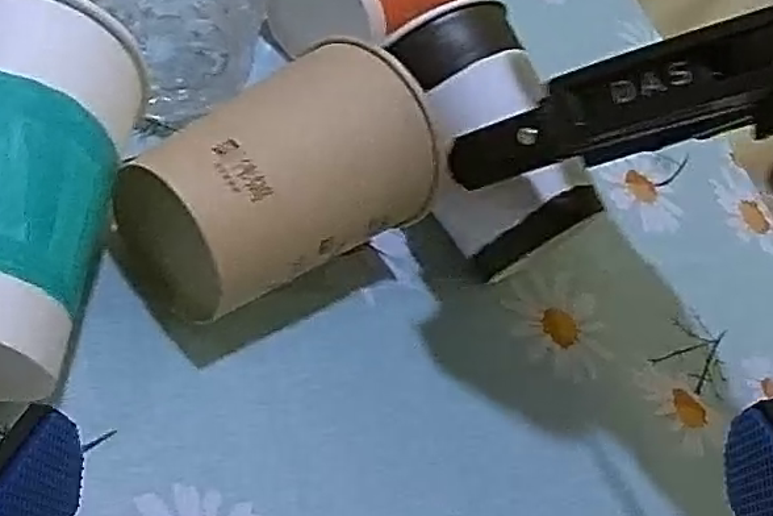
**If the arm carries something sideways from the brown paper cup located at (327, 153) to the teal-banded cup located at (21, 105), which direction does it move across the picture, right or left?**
left

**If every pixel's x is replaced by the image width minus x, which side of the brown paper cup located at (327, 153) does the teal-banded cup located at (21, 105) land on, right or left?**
right

